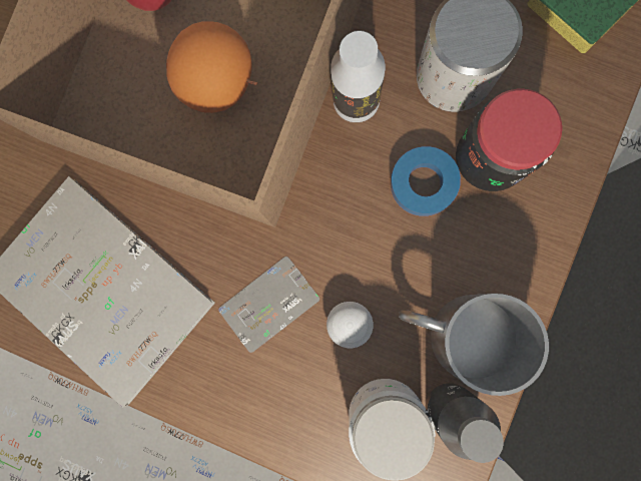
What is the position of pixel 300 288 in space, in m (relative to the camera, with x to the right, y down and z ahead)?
(-0.019, 0.046, 0.627)

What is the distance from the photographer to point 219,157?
2.098 ft

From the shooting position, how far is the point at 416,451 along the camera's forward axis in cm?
50.5

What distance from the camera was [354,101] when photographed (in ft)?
1.882

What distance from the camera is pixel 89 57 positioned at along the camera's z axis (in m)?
0.655

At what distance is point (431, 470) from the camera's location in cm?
60.7

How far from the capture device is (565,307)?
139.3 centimetres

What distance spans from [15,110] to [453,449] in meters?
0.480

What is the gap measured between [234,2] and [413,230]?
0.293m

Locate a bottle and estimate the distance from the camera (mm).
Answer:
[465, 423], 479 mm

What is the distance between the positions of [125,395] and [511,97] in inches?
17.18

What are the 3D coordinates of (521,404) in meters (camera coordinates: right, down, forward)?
(0.431, 0.353, 1.420)

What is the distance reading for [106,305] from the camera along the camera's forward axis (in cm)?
61.9

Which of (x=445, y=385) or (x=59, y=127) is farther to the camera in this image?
(x=59, y=127)

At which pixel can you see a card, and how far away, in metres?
(268, 304), 0.626 metres

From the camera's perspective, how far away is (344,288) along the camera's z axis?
62.6cm

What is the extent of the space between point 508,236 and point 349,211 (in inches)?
5.99

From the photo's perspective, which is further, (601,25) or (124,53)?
(124,53)
